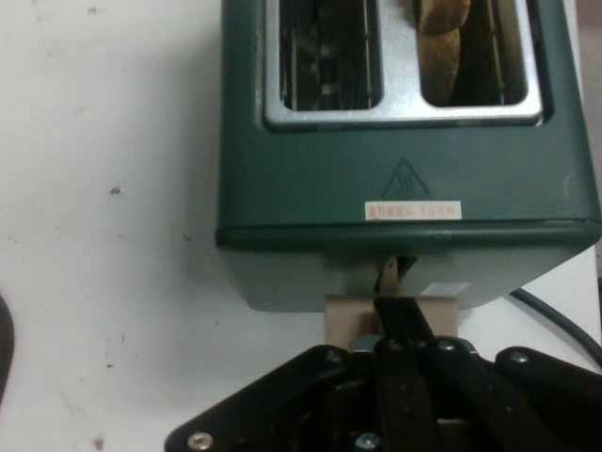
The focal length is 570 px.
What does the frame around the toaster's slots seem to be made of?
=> It seems to be made of shiny metal.
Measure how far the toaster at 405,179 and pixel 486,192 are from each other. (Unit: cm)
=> 2.6 centimetres
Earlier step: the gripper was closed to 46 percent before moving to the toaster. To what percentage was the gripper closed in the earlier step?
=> The gripper was closed to 46 percent.
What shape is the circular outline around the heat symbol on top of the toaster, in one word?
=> Triangular
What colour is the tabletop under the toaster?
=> White, with dark specks
